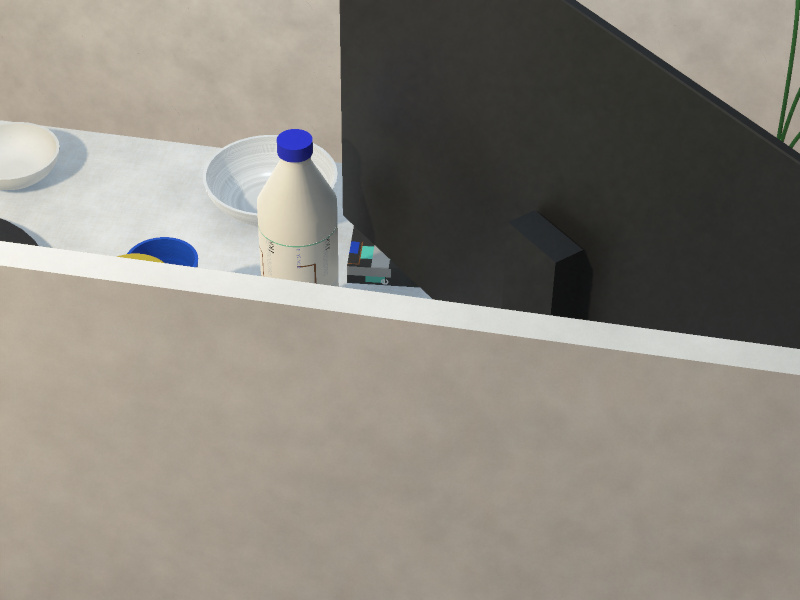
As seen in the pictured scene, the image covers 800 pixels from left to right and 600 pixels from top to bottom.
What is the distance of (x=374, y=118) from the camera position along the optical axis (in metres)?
1.37

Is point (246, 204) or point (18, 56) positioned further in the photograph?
point (18, 56)

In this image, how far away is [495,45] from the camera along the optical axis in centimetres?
117.7

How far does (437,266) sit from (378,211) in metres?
0.09

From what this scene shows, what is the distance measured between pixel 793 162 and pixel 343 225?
739 millimetres

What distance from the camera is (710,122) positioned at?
3.317 ft

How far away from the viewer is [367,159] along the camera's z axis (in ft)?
4.62

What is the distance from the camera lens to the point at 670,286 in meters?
1.11

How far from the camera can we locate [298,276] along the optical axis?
4.725 ft

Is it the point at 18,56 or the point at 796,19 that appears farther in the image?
the point at 18,56

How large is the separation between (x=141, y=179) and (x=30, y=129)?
13.0 cm

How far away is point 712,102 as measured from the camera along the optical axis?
39.51 inches

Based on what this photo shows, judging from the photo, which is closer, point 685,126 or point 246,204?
point 685,126

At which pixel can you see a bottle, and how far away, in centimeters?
(298,217), 140.2 centimeters

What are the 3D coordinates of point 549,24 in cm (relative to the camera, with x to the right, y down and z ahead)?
(10.0, -18.4, 111.3)

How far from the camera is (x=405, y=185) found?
136.9cm

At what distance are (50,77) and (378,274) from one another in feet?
2.61

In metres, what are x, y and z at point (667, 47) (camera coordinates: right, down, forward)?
(0.316, -0.299, 1.972)
